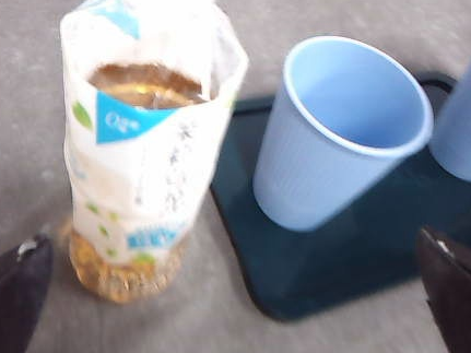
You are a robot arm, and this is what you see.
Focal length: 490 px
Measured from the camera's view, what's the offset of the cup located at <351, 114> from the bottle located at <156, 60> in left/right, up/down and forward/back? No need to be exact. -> Right 10 centimeters, down 1 centimeter, forward 16 centimeters
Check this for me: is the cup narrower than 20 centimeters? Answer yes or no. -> Yes
